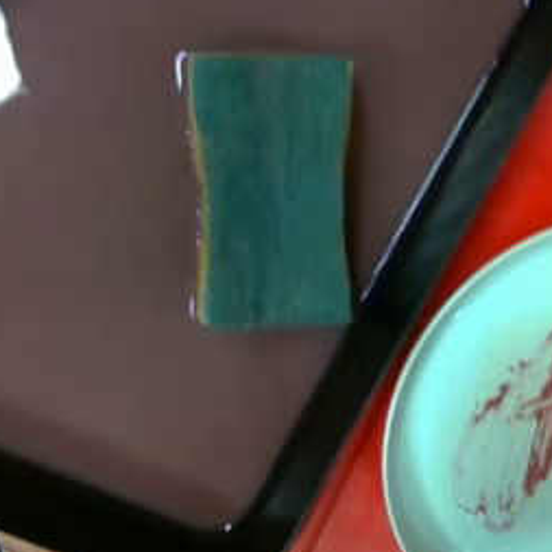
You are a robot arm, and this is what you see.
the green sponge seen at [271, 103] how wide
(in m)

0.046 metres

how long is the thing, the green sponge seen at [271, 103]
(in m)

0.088 metres

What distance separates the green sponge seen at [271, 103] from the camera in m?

0.228 metres

